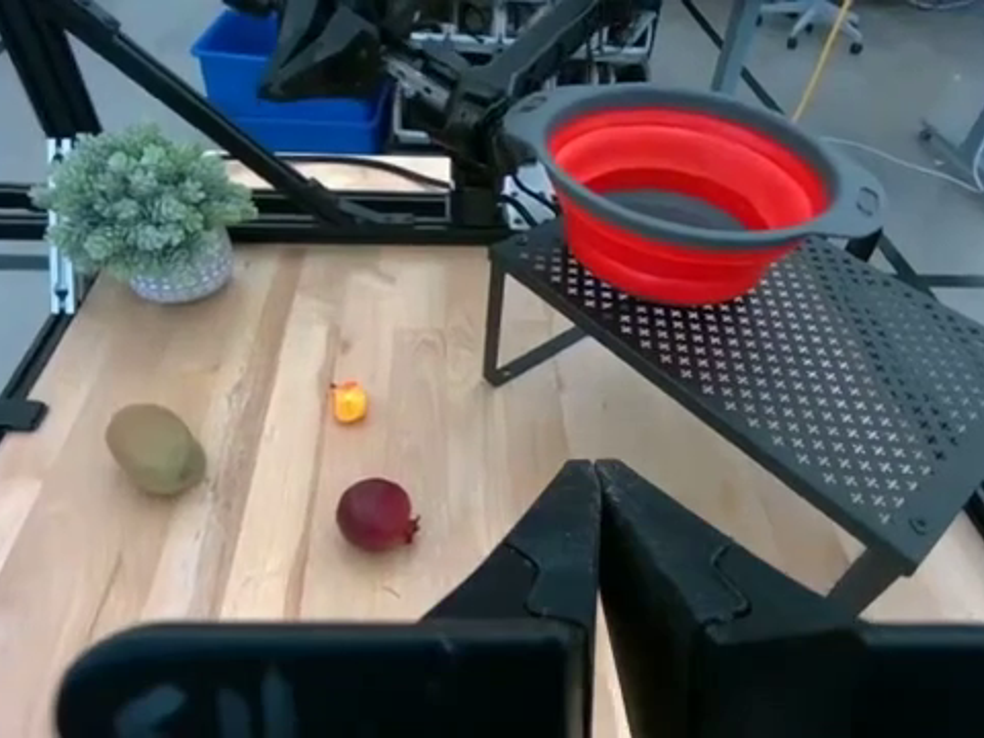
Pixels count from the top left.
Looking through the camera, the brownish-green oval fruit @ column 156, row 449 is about 43.9 cm away.
